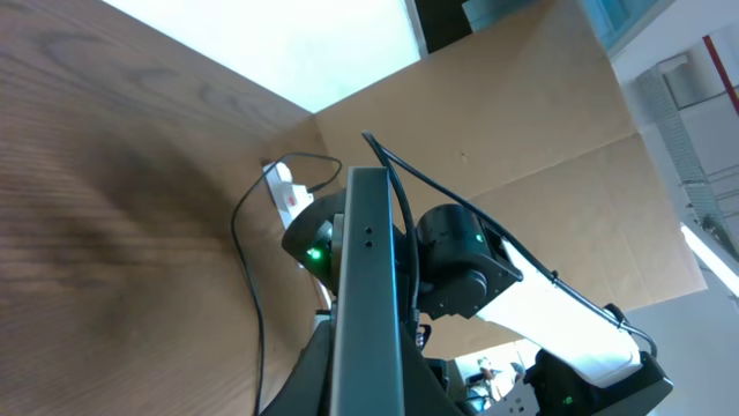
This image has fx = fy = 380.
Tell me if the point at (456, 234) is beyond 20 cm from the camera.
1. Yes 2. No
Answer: 1.
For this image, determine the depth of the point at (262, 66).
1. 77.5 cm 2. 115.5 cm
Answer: 1.
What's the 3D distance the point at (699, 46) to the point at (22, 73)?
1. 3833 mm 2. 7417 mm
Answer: 1.
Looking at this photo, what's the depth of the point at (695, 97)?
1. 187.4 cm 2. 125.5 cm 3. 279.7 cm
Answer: 3.
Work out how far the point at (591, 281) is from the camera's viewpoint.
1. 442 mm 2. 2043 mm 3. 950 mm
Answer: 3.
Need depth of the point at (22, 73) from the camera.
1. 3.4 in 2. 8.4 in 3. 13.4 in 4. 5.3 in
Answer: 3.
